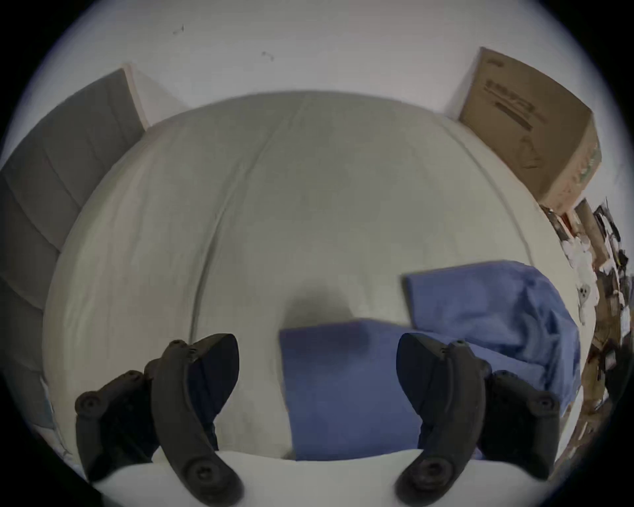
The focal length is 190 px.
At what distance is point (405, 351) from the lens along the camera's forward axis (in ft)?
0.30

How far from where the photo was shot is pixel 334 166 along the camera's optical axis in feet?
0.79

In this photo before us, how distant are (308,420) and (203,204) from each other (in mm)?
245

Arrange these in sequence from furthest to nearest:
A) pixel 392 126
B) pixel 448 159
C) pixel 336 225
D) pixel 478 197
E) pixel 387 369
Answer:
pixel 392 126
pixel 448 159
pixel 478 197
pixel 336 225
pixel 387 369

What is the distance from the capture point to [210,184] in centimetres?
21.9

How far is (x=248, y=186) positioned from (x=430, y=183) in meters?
0.26

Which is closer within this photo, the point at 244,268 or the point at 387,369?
the point at 387,369

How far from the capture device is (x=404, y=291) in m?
0.15

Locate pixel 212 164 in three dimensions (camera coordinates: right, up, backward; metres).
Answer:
(-0.165, 0.141, -0.244)

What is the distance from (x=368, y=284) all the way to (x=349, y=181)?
0.14 meters

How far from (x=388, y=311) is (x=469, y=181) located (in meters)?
0.32

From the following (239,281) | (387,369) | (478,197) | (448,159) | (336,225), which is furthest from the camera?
(448,159)

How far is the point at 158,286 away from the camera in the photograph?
144mm

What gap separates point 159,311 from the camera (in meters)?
0.13

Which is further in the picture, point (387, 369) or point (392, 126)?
point (392, 126)

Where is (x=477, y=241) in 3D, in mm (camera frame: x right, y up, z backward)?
(213, 17, -190)

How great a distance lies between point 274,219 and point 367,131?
28.7 centimetres

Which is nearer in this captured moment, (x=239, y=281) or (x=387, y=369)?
(x=387, y=369)

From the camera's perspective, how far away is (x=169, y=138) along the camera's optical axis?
332 millimetres

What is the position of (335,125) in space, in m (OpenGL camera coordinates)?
(0.036, 0.259, -0.321)

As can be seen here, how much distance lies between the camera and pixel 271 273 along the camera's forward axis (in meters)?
0.16

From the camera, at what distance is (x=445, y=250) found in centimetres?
18.0

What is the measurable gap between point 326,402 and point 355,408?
0.073ft
